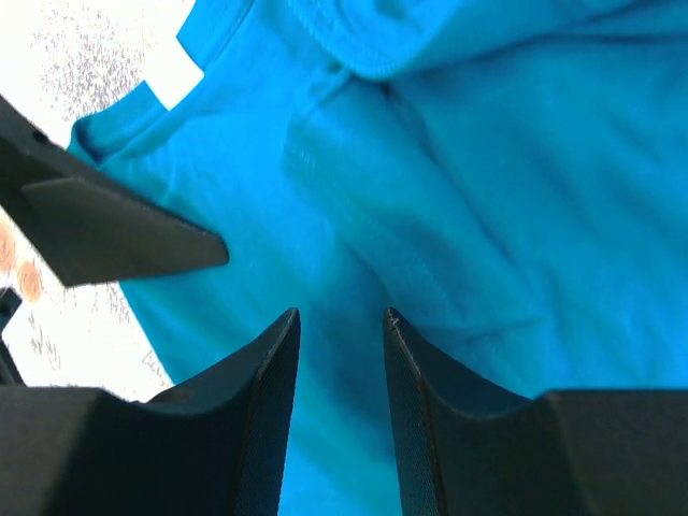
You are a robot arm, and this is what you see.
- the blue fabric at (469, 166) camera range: 13.6 cm
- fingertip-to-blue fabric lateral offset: 4.1 cm right
